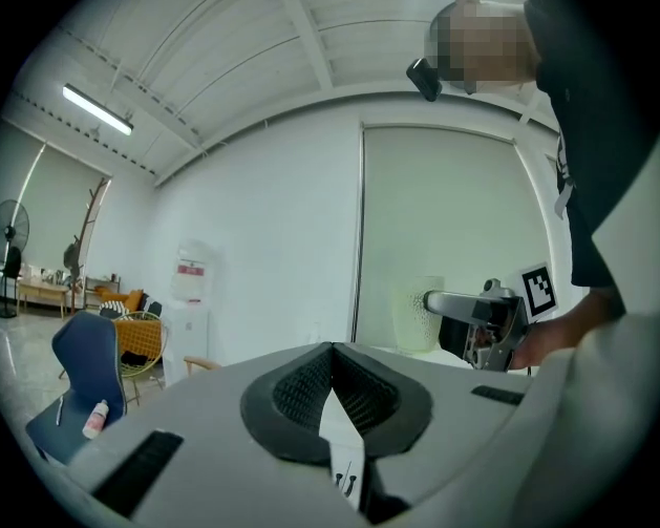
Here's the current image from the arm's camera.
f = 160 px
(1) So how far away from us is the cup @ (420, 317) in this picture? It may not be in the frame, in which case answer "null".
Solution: approx. 19.7cm
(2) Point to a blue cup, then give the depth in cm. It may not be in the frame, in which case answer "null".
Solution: null
